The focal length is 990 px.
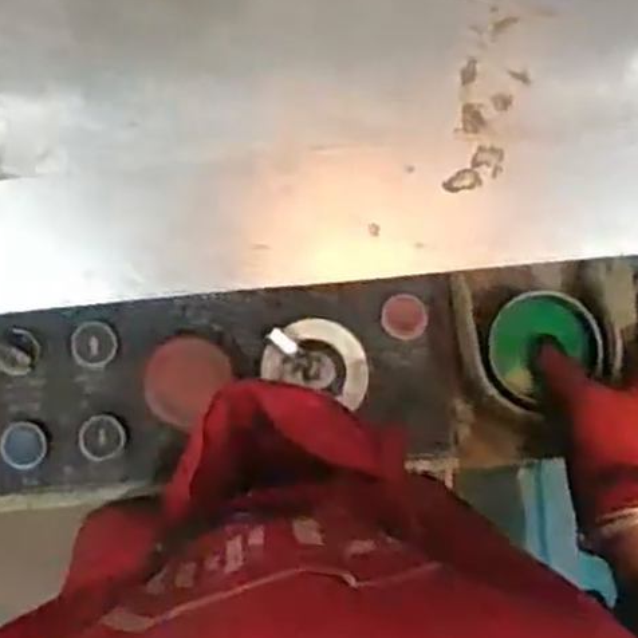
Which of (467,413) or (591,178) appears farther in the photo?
(467,413)

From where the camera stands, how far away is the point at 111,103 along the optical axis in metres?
0.558

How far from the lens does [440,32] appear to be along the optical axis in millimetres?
570

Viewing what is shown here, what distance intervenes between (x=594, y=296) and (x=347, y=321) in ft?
0.506

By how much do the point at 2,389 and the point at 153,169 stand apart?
185 mm

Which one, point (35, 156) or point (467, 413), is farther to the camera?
point (467, 413)

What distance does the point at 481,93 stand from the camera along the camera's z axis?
1.870 feet

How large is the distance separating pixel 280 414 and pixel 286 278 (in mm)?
83

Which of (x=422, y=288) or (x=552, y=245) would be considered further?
(x=422, y=288)

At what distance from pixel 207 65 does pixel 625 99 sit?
0.780 ft

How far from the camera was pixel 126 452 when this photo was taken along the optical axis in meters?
0.626

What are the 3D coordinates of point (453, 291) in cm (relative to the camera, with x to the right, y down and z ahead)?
(8.5, -1.7, 64.4)

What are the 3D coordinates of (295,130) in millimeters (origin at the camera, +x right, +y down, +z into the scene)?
(-14, -105, 563)

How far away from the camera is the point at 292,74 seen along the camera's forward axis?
561 millimetres

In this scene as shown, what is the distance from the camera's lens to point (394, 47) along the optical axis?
22.34 inches

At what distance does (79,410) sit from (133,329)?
0.210 feet

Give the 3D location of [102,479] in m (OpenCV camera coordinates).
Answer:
(-0.140, 0.104, 0.625)

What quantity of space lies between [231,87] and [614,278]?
0.274m

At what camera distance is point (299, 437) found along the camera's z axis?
20.78 inches

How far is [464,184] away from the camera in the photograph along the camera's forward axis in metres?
0.572

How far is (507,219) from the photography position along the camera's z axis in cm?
57.6
